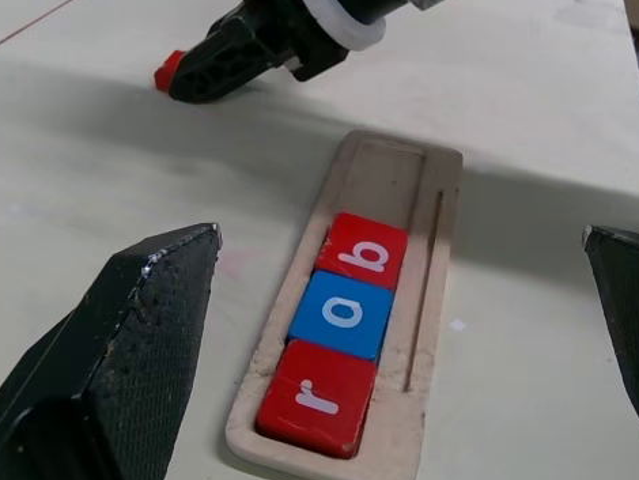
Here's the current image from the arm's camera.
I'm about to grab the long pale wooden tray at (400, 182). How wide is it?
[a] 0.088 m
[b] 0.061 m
b
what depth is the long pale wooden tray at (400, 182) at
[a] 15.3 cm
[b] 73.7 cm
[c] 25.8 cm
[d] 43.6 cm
c
